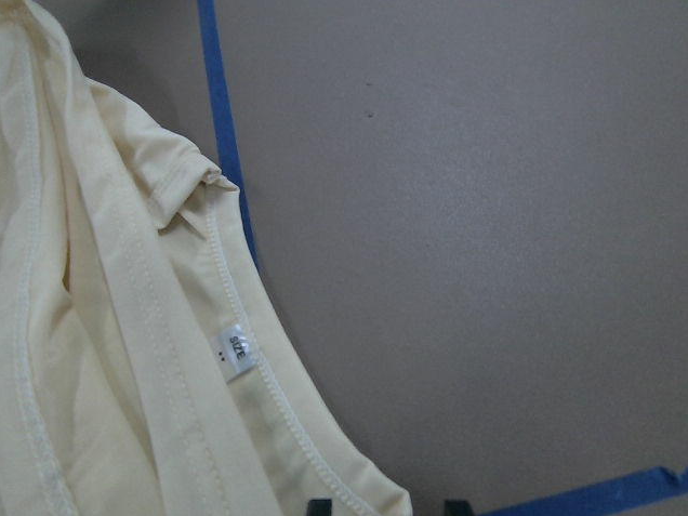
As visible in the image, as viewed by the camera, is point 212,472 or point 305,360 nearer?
point 212,472

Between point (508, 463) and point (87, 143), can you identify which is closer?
point (508, 463)

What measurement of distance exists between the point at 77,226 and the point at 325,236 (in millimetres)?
125

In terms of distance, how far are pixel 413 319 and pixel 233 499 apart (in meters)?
0.093

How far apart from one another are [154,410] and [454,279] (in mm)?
129

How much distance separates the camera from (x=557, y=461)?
0.567 feet

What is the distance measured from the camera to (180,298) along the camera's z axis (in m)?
0.213

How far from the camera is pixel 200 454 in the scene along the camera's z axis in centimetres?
17.9

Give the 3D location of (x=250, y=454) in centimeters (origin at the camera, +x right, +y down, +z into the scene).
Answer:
(-3.3, 7.0, 17.9)

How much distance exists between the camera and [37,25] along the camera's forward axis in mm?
275

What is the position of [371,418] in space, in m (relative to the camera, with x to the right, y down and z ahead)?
(0.010, 0.060, 0.188)

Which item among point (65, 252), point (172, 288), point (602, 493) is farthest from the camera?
point (65, 252)

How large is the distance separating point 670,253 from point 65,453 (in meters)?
0.248

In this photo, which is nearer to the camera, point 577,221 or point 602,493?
point 602,493

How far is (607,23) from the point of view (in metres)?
0.260

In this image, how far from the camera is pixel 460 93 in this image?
252 mm

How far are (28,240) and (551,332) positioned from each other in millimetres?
237

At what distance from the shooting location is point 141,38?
0.301 metres

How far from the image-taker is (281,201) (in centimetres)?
23.7

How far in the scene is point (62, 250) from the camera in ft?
0.769

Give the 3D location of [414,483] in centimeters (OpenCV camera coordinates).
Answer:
(2.5, 7.9, 17.6)

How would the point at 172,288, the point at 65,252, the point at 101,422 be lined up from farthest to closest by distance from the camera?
the point at 65,252 > the point at 172,288 > the point at 101,422

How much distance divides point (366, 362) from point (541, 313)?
72 millimetres
